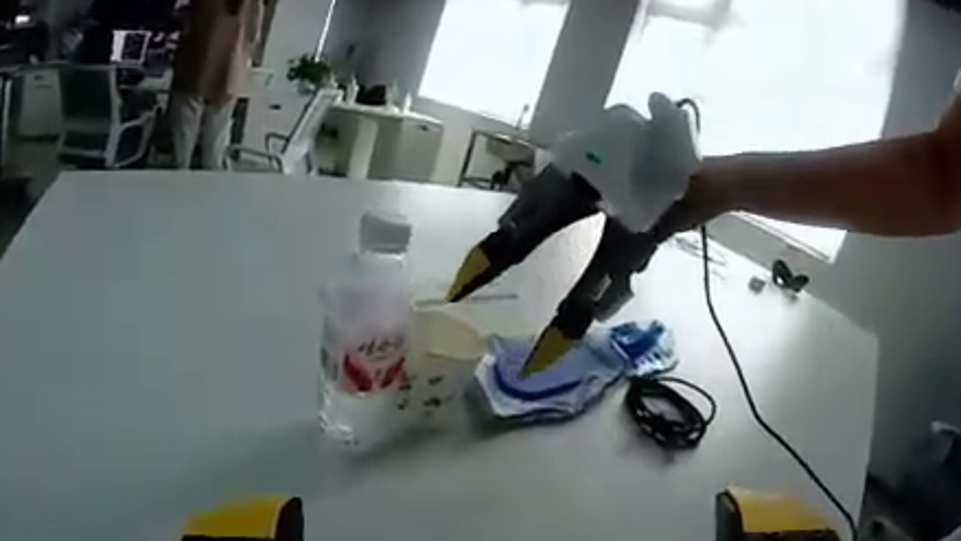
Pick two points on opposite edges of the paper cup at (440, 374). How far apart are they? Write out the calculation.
Physical size ≈ 8.3 cm
Opposite edges: (432, 416), (454, 313)
Size in the image = sqrt((454 - 432)^2 + (416 - 313)^2) = 105 px
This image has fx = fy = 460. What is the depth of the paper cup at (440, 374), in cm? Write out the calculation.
Distance from the camera = focal length * physical size / size in the image = 460 * 8.3 / 105 = 36.4 cm
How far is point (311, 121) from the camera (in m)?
1.968
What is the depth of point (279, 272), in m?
0.519
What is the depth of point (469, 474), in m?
0.332
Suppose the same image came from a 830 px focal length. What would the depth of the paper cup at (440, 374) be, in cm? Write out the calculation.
Distance from the camera = focal length * physical size / size in the image = 830 * 8.3 / 105 = 65.6 cm
